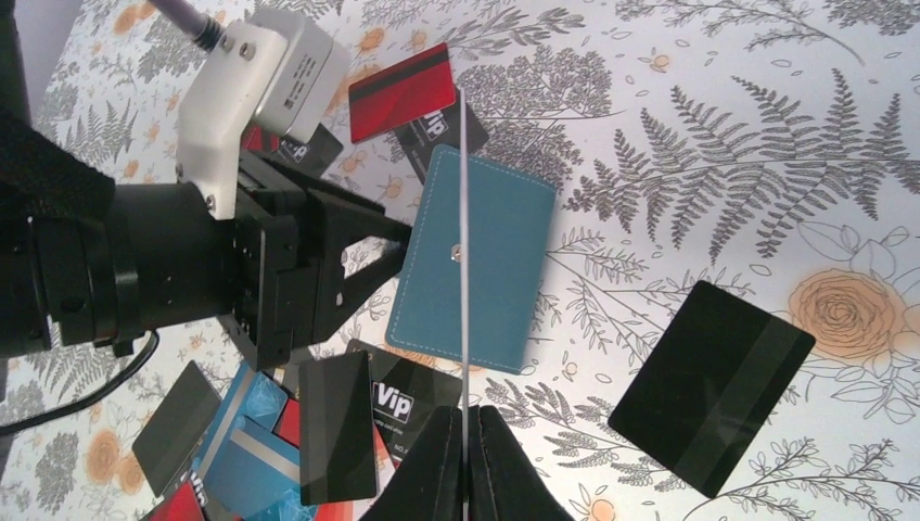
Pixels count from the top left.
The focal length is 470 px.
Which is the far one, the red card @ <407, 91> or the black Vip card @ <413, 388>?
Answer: The red card.
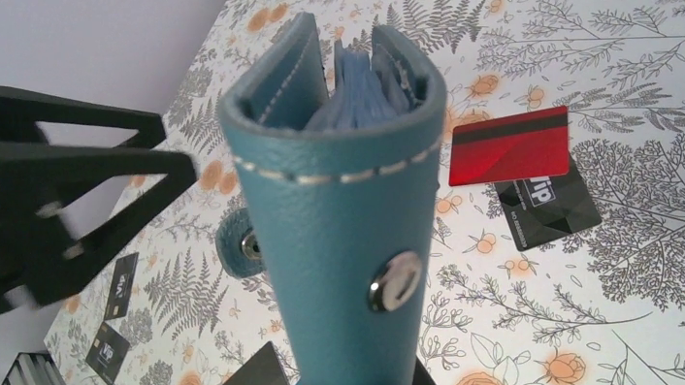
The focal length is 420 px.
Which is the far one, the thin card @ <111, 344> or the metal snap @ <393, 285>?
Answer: The thin card.
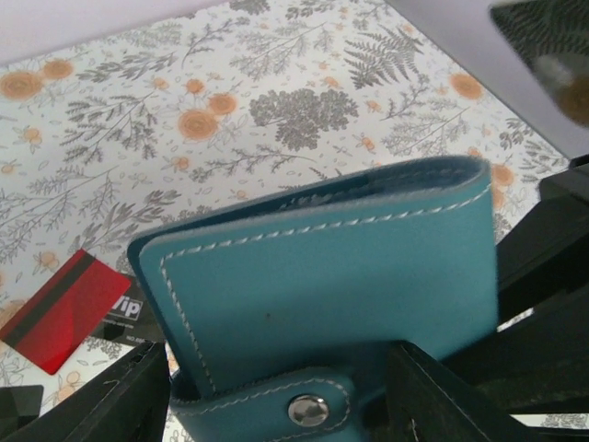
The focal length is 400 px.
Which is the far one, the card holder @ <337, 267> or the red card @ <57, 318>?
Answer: The red card.
